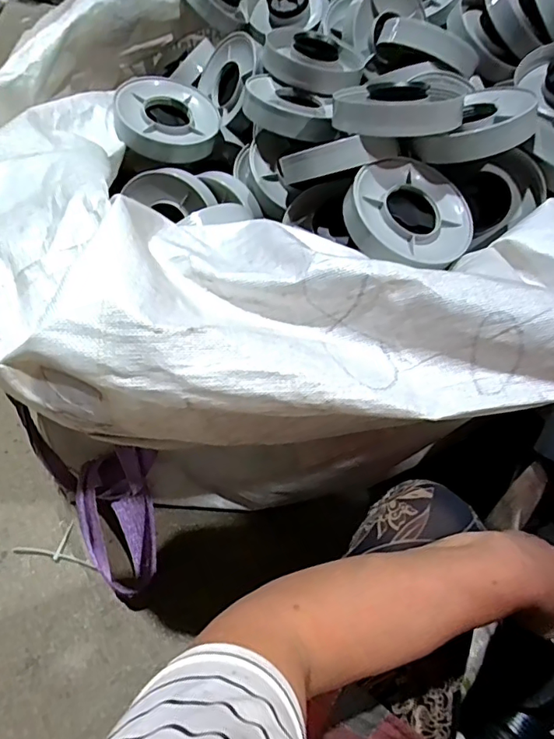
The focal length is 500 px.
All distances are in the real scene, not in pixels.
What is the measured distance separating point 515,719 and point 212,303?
20.60 inches

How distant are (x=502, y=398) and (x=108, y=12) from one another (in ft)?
2.779

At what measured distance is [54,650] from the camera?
763 mm

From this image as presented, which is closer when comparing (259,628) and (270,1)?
(259,628)

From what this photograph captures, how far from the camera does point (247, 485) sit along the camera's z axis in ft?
2.564

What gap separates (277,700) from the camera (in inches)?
9.48

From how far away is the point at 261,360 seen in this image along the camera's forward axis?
1.282 feet

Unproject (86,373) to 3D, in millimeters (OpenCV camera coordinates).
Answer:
(-148, 3, 388)

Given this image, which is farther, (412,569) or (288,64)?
(288,64)

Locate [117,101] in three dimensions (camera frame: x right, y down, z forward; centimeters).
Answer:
(-23.8, -39.8, 74.0)

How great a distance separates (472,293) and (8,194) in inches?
19.59

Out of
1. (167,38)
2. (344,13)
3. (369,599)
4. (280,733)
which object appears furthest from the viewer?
(167,38)

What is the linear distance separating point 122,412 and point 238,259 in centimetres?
19.6

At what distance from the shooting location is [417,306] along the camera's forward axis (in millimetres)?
412

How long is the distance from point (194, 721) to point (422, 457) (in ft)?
2.229

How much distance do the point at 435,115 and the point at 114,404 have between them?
0.515m

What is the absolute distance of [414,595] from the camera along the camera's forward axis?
34.1 cm

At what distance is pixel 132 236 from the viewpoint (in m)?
0.420

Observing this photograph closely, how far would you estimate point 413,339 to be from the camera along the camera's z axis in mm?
430

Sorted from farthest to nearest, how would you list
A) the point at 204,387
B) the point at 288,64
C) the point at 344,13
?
the point at 344,13 → the point at 288,64 → the point at 204,387

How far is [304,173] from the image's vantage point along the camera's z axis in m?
0.650

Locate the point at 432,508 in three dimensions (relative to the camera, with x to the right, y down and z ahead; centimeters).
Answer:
(12.9, 11.5, 41.3)
